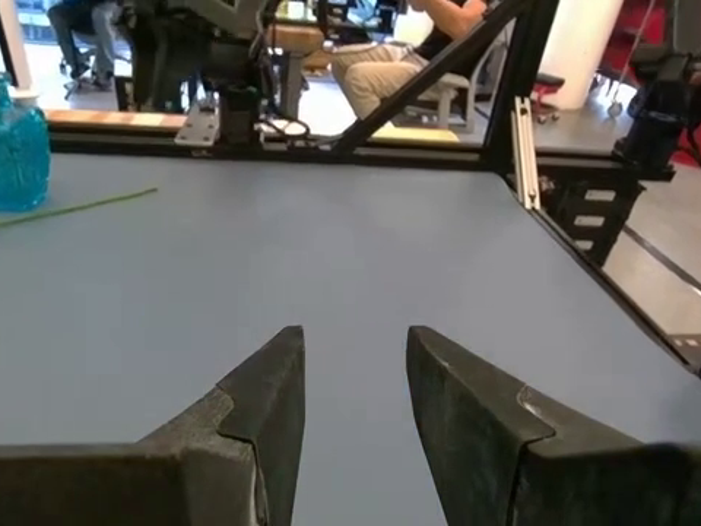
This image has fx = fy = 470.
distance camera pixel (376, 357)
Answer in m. 0.350 m
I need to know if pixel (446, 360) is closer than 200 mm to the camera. yep
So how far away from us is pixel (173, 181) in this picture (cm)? 55.3 cm
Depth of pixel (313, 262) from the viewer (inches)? 17.6 in
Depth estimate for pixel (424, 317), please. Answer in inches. 15.6 in
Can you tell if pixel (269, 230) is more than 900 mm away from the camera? nope
